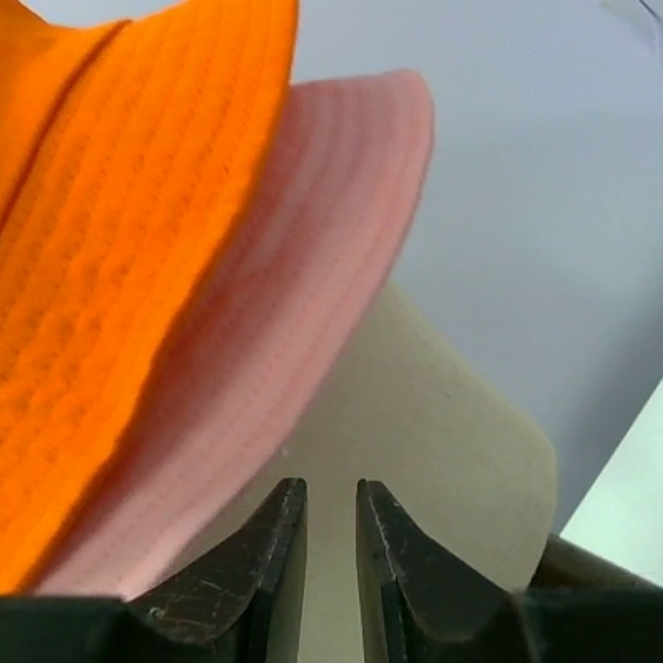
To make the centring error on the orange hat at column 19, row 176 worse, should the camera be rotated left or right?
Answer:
Right.
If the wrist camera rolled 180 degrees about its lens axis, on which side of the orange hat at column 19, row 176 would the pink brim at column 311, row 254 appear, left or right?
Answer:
Left.
